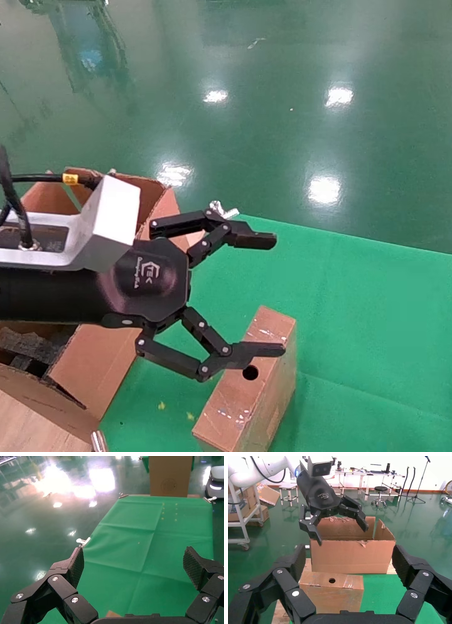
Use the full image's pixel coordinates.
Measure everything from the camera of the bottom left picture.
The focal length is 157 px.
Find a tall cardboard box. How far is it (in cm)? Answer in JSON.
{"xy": [170, 476], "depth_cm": 137.1}
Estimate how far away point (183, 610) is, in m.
0.49
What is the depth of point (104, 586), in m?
0.57
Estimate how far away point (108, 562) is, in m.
0.64
